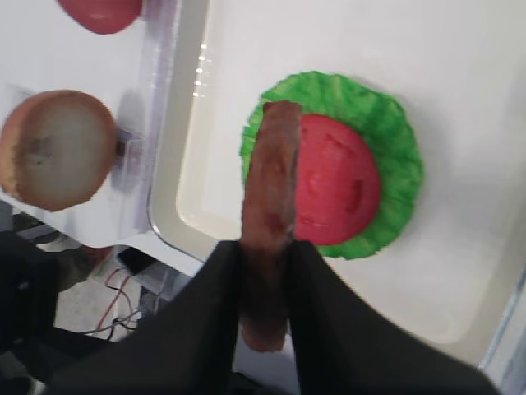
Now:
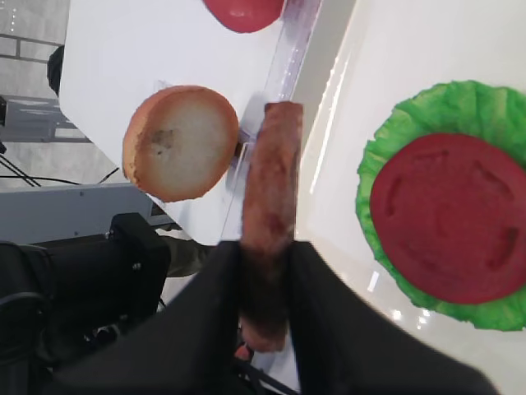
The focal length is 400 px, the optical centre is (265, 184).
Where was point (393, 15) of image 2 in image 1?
[245, 15]
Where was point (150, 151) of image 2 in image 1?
[29, 162]
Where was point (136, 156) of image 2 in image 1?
[14, 170]
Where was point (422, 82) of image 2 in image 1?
[278, 70]
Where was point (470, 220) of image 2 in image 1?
[329, 180]
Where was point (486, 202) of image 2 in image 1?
[338, 164]
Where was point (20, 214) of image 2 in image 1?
out of view
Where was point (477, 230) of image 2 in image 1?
[335, 186]
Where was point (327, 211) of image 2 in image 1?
[217, 192]
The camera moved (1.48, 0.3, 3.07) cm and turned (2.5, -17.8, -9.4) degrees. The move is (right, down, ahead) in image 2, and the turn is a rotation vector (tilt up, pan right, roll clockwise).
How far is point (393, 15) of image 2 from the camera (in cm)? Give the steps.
Match in image 1: (245, 15)
Lens distortion: small
Without the rotation = (245, 15) rotated by (-2.5, 17.8, 9.4) degrees = (398, 38)
Disparity in y = 38 - 15 = 23 px
Pixels from centre = 38 - 184 = -146 px
Depth = (focal length * move down - pixels from centre * move ahead) / disparity = (400 * 0.3 - (-146) * 3.07) / 23 = (120 - (-448.22)) / 23 = 568.22 / 23 = 24.7 cm
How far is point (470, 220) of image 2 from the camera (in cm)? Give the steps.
Match in image 1: (329, 180)
Lens distortion: small
Without the rotation = (329, 180) rotated by (-2.5, 17.8, 9.4) degrees = (466, 221)
Disparity in x = 466 - 470 = -4 px, too small to triangulate
Depth ~ 19.2 cm
